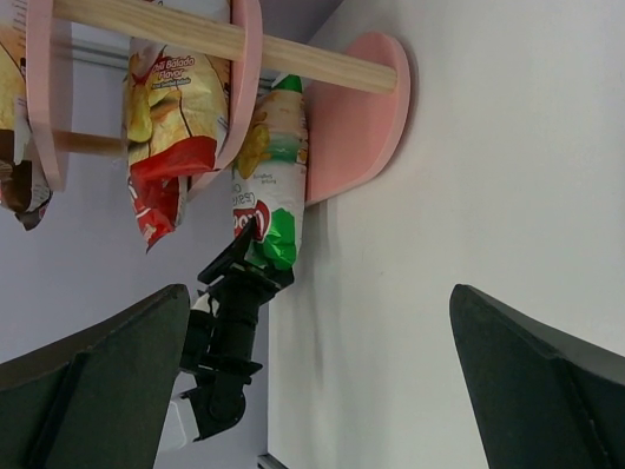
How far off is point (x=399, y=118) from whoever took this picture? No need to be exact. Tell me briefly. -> The depth is 49 cm.
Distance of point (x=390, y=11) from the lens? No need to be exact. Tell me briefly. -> That's 55 cm.
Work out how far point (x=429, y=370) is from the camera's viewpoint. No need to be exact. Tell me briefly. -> It's roughly 45 cm from the lens.
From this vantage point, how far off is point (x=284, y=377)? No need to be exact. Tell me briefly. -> Roughly 77 cm.
